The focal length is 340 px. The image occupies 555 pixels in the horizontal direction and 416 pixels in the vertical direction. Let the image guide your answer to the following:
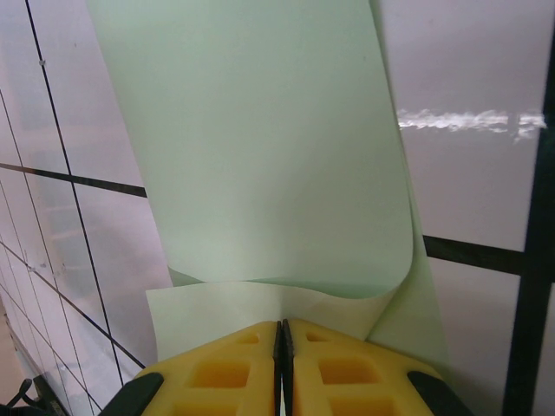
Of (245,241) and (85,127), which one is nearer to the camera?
(245,241)

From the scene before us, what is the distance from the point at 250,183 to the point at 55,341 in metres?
0.362

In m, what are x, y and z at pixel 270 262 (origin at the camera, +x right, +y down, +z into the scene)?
(-0.002, 0.013, 0.091)

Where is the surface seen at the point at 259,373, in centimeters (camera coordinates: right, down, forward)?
(-0.3, 3.0, 6.4)

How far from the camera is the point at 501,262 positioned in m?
0.054

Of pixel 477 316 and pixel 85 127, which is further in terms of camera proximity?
pixel 85 127

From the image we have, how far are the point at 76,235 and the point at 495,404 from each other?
211 millimetres

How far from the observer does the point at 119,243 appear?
0.524 feet

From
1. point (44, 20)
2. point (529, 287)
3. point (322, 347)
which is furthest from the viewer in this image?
point (44, 20)

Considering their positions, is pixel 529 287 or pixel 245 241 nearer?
pixel 529 287

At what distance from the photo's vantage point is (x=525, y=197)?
5.0 centimetres

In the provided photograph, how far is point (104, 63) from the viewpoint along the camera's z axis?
124 mm

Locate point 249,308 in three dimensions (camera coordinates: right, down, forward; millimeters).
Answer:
(-8, 29, 102)

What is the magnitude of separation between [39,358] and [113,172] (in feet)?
1.517

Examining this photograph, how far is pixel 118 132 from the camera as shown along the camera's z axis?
0.131m

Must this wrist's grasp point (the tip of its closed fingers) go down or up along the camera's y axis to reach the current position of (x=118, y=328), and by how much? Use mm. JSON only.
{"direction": "down", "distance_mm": 32}

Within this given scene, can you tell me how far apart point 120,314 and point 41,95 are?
0.124m

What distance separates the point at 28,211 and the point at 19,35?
0.148 m

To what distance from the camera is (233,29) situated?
0.258 ft

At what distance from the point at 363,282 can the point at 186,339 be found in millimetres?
83

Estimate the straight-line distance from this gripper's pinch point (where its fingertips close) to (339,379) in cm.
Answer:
2.4

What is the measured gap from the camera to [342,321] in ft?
0.258

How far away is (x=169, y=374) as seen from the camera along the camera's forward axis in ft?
0.208

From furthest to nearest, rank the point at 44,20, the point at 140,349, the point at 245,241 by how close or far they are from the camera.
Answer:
the point at 140,349 > the point at 44,20 > the point at 245,241

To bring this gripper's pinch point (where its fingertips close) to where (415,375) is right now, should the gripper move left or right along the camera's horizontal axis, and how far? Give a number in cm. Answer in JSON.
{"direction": "right", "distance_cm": 2.3}

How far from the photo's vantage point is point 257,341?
3.05 inches

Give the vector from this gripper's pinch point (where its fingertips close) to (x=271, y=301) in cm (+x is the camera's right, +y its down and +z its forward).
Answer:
(-0.4, -1.0, 0.1)
